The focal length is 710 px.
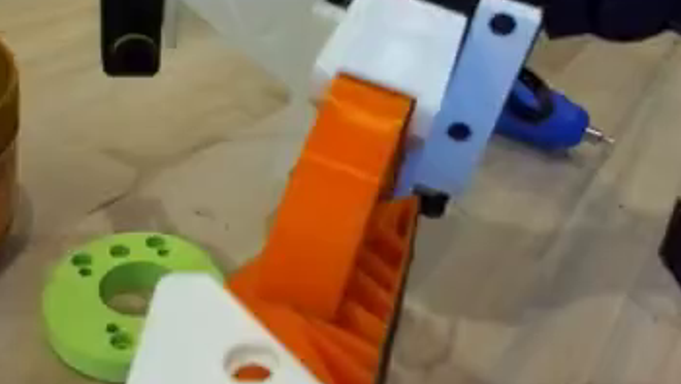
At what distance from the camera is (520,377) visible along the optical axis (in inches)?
14.58

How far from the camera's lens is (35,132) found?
0.438m

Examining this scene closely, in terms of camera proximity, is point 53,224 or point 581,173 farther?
point 581,173

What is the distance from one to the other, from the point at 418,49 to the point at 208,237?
0.895ft

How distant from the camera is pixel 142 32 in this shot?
0.253m

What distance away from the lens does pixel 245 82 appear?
549mm

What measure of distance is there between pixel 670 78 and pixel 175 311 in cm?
76.8

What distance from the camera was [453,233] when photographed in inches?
17.82

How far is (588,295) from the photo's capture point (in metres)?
0.432

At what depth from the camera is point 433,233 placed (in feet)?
1.470

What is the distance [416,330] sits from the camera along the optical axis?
0.379 meters

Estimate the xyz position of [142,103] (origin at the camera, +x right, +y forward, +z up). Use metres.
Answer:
(-0.137, 0.490, 0.061)

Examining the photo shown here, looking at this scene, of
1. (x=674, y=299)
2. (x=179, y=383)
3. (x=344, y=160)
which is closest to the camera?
(x=179, y=383)

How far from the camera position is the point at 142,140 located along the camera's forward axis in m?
0.454

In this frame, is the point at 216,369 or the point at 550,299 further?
the point at 550,299

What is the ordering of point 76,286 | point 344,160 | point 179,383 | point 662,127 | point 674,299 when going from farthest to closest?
point 662,127 > point 674,299 > point 76,286 > point 344,160 > point 179,383

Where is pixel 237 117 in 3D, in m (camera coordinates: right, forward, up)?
(-0.073, 0.505, 0.053)

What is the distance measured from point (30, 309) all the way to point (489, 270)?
0.843 feet

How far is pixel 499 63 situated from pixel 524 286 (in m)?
0.262

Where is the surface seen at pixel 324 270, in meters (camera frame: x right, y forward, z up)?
(-0.002, 0.106, -0.012)

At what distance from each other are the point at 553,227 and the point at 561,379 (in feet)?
0.433

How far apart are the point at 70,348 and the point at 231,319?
0.241 metres

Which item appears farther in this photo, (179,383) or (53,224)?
(53,224)
